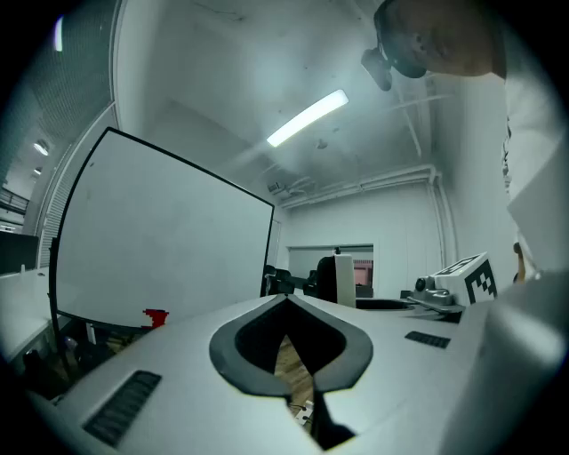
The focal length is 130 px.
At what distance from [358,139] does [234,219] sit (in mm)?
2544

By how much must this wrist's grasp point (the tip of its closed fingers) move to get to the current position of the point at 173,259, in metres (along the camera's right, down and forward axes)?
(-0.543, 0.095, 0.423)

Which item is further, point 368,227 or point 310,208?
point 310,208

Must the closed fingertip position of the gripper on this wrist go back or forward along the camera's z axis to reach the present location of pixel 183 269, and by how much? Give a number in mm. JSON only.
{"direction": "forward", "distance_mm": 452}

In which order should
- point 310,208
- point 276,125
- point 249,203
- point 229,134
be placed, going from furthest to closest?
point 310,208, point 229,134, point 276,125, point 249,203

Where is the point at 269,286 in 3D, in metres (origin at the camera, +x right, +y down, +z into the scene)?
(-0.282, 1.088, 2.420)

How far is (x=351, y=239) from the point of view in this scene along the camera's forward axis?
2.457 meters

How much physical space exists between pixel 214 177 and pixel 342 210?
260.4cm

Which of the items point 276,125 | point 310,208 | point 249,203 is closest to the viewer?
point 249,203

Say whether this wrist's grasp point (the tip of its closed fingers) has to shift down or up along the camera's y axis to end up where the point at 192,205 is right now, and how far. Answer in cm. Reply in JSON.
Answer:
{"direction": "up", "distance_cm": 17.9}

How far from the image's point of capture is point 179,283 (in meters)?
0.533

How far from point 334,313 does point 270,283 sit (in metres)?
2.530

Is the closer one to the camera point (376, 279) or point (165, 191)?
point (165, 191)

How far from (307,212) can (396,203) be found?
6.578ft

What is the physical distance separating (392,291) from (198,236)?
2615 mm

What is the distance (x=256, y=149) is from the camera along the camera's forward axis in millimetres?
2698

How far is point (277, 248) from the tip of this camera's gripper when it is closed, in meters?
3.267

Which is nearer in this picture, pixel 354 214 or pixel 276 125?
pixel 276 125

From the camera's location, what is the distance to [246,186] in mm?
2766

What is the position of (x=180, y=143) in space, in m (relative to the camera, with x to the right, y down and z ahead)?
(-1.788, -1.472, 1.713)

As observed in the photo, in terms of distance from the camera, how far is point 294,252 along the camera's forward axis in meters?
3.427

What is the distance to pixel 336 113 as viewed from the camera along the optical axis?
5.503 ft

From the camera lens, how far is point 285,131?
152.9cm

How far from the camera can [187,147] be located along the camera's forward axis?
5.943ft

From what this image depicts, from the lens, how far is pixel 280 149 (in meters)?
2.547

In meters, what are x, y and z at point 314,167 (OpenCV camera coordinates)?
(0.654, -1.373, 2.779)

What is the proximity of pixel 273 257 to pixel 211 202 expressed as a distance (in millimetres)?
2644
